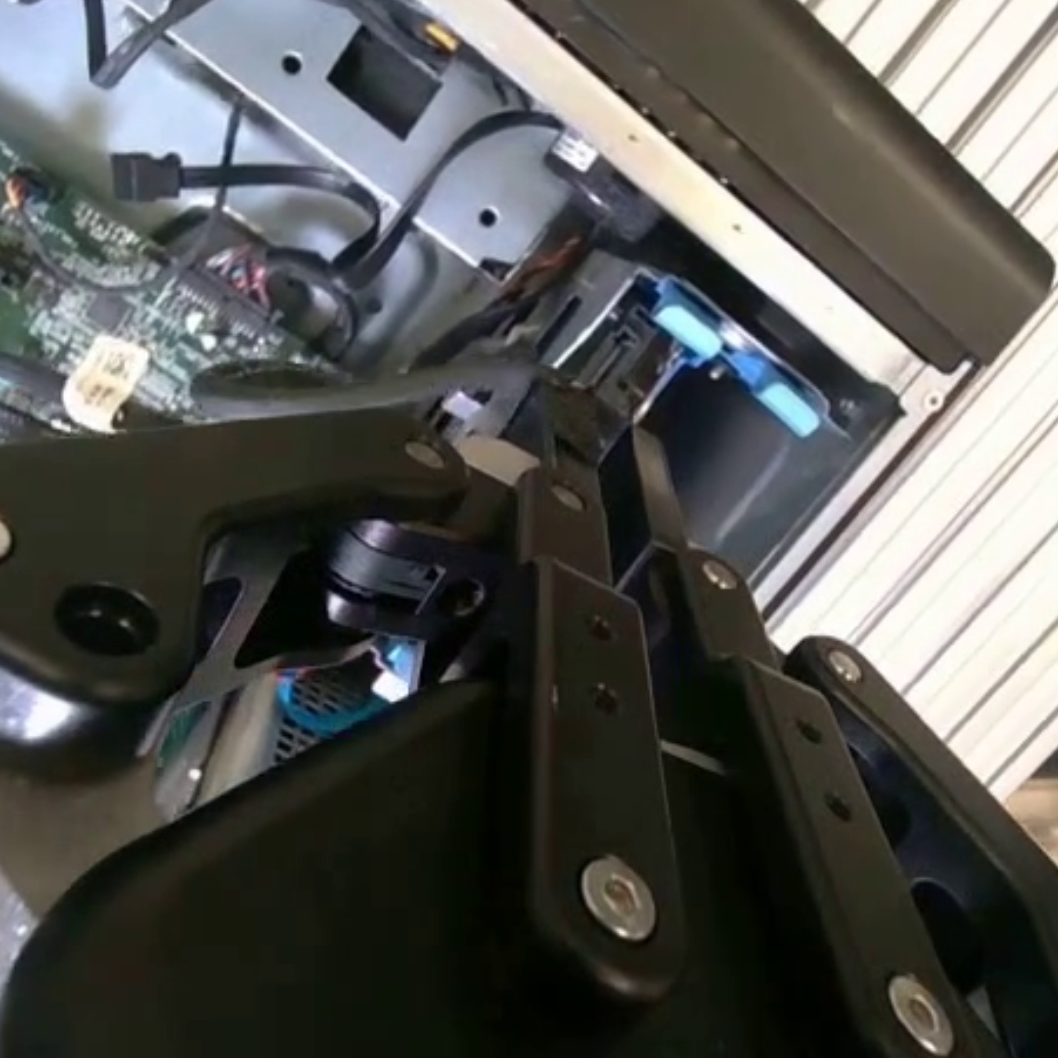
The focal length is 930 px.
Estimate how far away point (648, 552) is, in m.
0.13
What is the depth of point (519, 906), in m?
0.06
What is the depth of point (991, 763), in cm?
46.4
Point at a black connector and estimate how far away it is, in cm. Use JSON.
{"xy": [139, 177], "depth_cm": 27.6}
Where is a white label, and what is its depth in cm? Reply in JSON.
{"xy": [102, 383], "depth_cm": 21.1}
